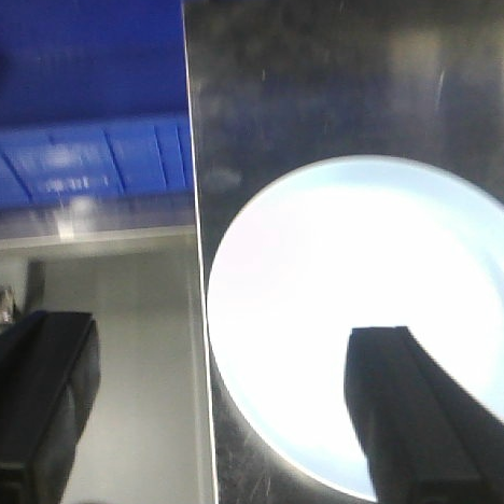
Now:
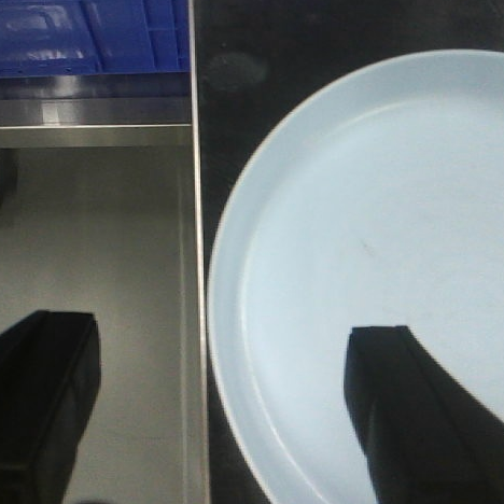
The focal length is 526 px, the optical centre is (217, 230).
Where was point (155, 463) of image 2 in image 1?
out of view
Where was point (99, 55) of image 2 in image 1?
[121, 181]
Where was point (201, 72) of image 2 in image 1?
[200, 182]
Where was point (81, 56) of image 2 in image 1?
[107, 183]
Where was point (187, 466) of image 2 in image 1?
out of view
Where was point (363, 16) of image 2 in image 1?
[299, 142]
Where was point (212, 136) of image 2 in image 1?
[209, 219]
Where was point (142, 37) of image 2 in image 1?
[155, 163]
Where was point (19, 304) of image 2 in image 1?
hidden
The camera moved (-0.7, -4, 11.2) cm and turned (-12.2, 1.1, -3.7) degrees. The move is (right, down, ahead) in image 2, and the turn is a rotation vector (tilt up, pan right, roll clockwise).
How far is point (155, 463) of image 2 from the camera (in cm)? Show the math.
Same point in image 1: out of view, so can't triangulate
Estimated depth ≈ 97.5 cm
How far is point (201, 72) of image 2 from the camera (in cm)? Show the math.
Same point in image 1: (200, 182)
Lens distortion: small
Corrected for the turn = (200, 182) rotated by (12.2, -1.1, 3.7) degrees = (196, 64)
Disparity in y = 64 − 72 = -8 px, too small to triangulate
Estimated depth ≈ 21.7 cm
